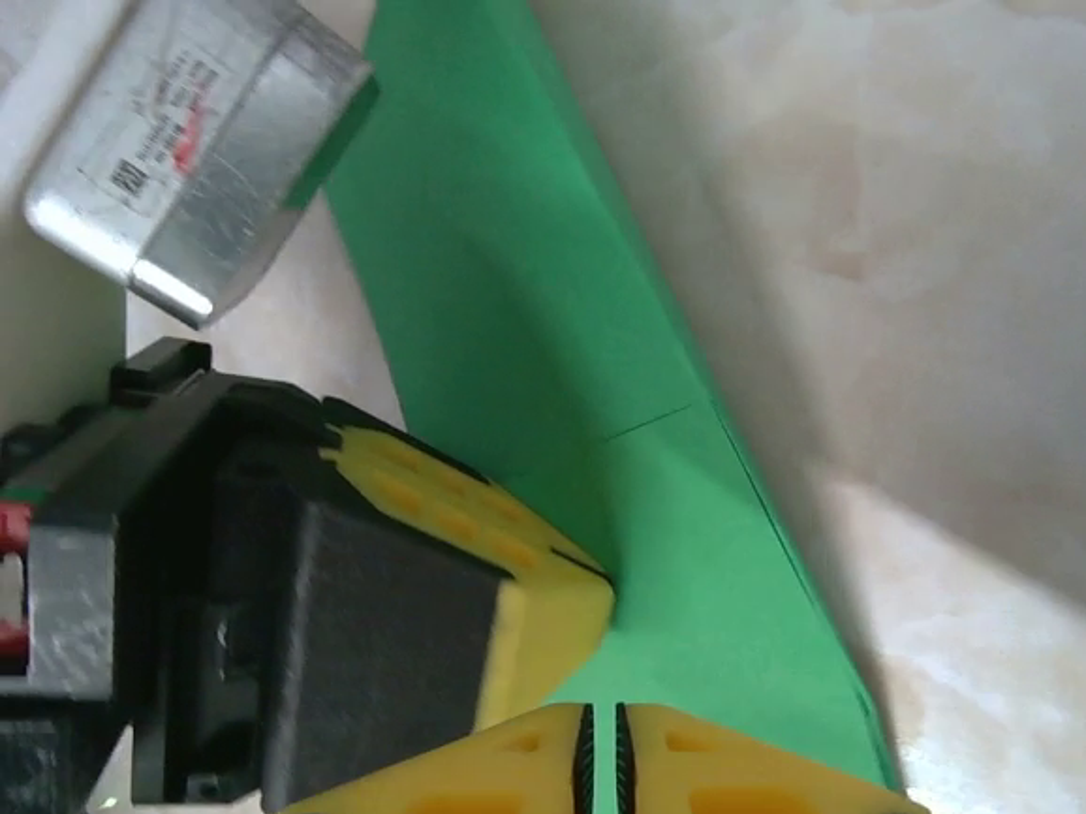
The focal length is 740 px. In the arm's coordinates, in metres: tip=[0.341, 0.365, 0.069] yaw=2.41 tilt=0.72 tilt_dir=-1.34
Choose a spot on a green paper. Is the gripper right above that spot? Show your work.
Green paper: at (540, 352)
Where the gripper would land: (779, 631)
Gap right in the picture ≈ -0.056 m
Gap up in the picture ≈ 0.055 m
Picture right, in the arm's axes = (cos(yaw), sin(yaw)) = (cos(2.41), sin(2.41)) = (-0.744, 0.668)
Picture up, in the arm's axes = (-sin(yaw), cos(yaw)) = (-0.668, -0.744)
Move = gap right × picture right + gap up × picture up = -0.056 × (-0.744, 0.668) + 0.055 × (-0.668, -0.744) = (0.005, -0.078) m
New position = tip + move = (0.341, 0.365) + (0.005, -0.078) = (0.346, 0.287) m
Length of the move = √(0.005² + (-0.078)²) = 0.078 m
Lined up (within 0.02 m)? 0.078 ≥ 0.02, so no
